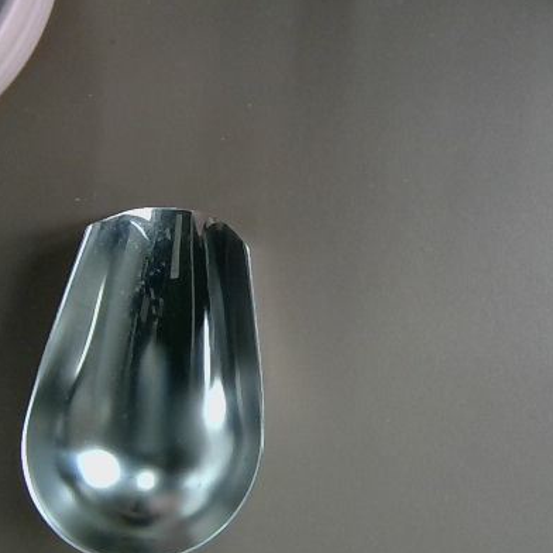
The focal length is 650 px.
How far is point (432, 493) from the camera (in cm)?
32.3
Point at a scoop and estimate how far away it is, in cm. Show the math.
Position in the image: (143, 435)
Edge pixels: (35, 388), (262, 444)
Size in pixels = sqrt((262 - 35)^2 + (444 - 388)^2) = 234 px
Actual size ≈ 9.8 cm
Distance = focal length * actual size / size in pixels = 650 * 9.8 / 234 = 27.2 cm
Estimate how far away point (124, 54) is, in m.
0.297
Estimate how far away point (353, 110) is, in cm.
30.5
